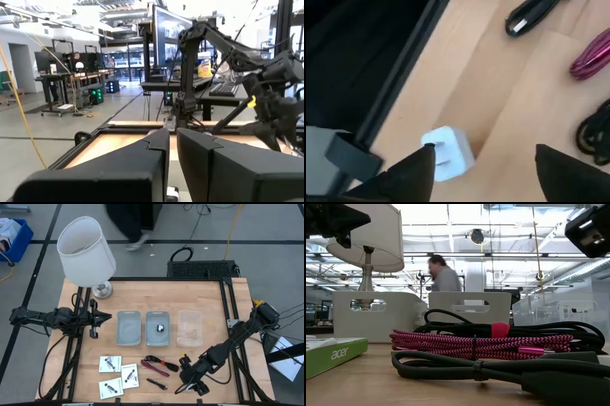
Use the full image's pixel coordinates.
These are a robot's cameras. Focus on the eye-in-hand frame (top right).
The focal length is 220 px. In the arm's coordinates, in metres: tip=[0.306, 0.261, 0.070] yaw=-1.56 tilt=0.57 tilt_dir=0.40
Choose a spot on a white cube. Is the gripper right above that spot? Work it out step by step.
White cube: at (447, 153)
Going straight down, the gripper lands at: (496, 152)
Gap right in the picture ~ -0.027 m
Gap up in the picture ~ -0.001 m
Picture right, in the arm's axes = (cos(yaw), sin(yaw)) = (cos(-1.56), sin(-1.56)) = (0.011, -1.000)
Picture up, in the arm's axes = (-sin(yaw), cos(yaw)) = (1.000, 0.011)
Move = gap right * picture right + gap up * picture up = -0.027 * (0.011, -1.000) + (-0.001) * (1.000, 0.011) = (-0.001, 0.027) m
Goal = tip + move = (0.306, 0.261) + (-0.001, 0.027) = (0.305, 0.288) m
Distance to move = sqrt((-0.001)**2 + 0.027**2) = 0.027 m
Lined up (within 0.02 m)? 0.027 >= 0.02, so no
